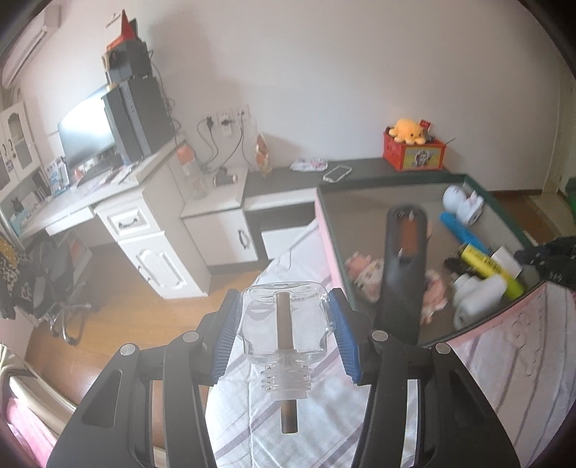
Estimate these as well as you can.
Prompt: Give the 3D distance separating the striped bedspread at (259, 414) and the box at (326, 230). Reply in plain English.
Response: Around 19.2 cm.

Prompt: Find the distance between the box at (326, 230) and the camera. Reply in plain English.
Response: 23.5 cm or so.

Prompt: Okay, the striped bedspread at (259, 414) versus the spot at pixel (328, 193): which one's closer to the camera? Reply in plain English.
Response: The striped bedspread at (259, 414).

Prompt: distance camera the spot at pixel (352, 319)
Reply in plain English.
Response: Roughly 8.4 cm.

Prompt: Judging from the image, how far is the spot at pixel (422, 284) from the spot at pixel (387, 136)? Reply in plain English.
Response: Just about 112.3 cm.

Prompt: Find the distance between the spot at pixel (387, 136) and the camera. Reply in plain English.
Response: I'd estimate 101.4 cm.

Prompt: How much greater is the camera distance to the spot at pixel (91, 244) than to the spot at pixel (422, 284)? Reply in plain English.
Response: Approximately 136.7 cm.

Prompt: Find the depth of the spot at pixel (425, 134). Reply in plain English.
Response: Depth: 98.8 cm.

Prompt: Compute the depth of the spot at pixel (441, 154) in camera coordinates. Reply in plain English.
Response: It's 92.8 cm away.

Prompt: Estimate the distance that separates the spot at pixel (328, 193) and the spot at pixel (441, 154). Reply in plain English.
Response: approx 110.7 cm

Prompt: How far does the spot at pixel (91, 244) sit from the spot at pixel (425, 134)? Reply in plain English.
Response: Around 278.2 cm.

